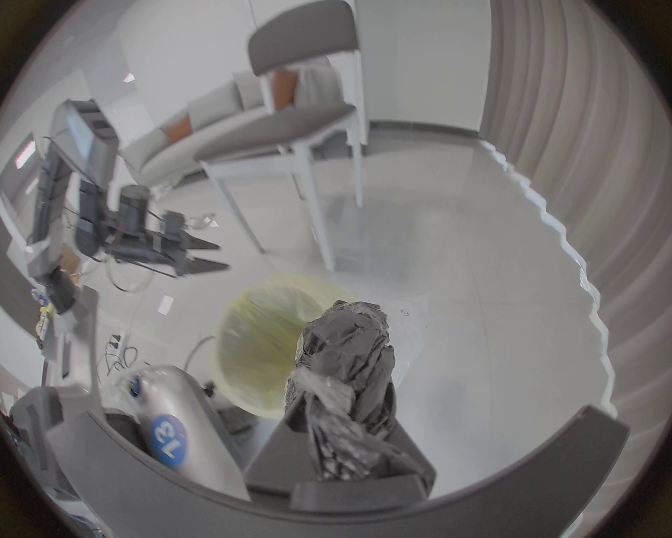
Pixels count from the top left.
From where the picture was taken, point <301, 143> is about 22 cm away.
